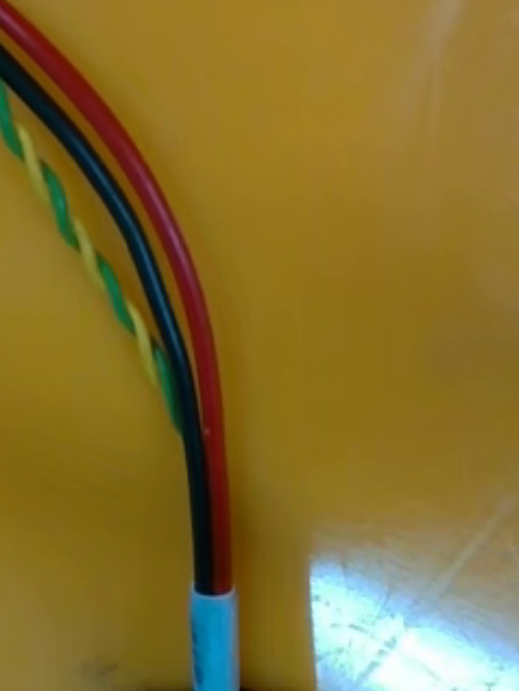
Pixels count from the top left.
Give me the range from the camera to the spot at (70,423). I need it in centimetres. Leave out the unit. 8.4
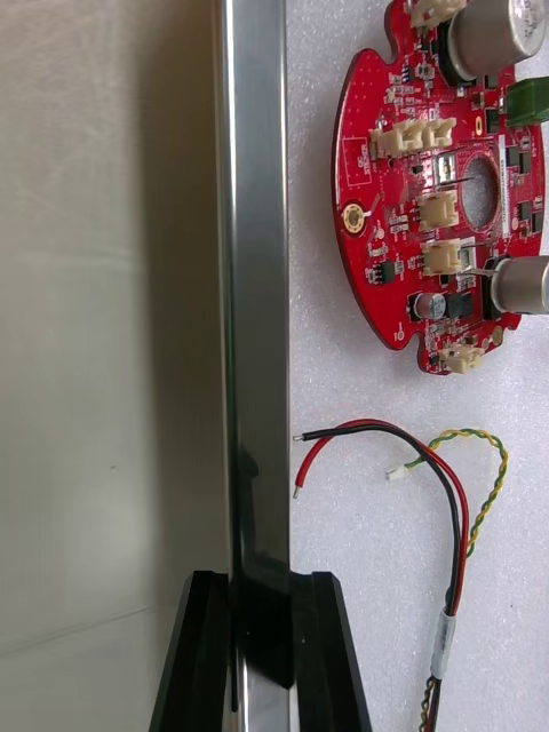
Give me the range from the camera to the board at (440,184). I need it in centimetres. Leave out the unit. 14.7
